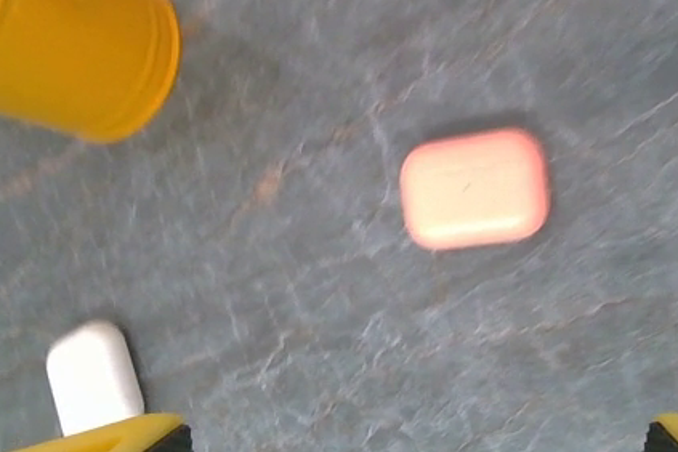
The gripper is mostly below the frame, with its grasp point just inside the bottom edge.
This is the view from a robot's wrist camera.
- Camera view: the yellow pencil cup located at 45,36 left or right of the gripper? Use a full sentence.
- For alignment with the yellow pencil cup located at 45,36, the direction of travel is left.
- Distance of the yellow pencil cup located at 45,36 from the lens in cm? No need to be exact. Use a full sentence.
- The yellow pencil cup located at 45,36 lies at roughly 26 centimetres from the camera.
